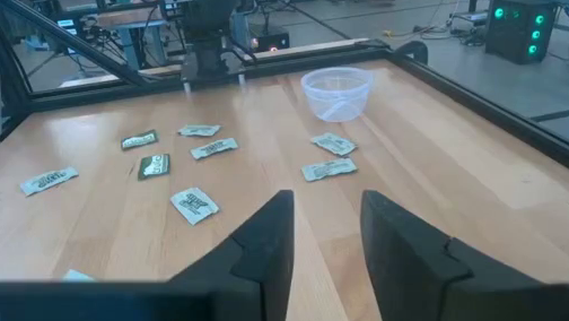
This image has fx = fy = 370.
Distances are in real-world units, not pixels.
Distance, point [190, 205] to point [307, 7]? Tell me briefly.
Roughly 462.9 centimeters in a straight line.

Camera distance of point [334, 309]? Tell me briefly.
Looks like 27.1 centimeters.

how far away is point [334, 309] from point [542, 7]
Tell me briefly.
About 391.1 centimeters apart.

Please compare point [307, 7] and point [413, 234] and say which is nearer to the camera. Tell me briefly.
point [413, 234]

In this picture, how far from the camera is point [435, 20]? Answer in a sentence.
I'd estimate 407.7 centimeters.

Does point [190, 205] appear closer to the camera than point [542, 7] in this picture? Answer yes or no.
Yes

